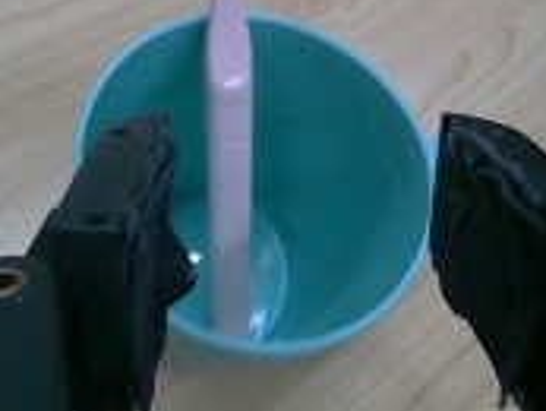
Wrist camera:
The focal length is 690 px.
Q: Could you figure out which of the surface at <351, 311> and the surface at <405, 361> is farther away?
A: the surface at <405, 361>
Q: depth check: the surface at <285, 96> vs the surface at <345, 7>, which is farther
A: the surface at <345, 7>
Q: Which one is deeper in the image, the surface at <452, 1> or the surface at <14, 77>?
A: the surface at <452, 1>
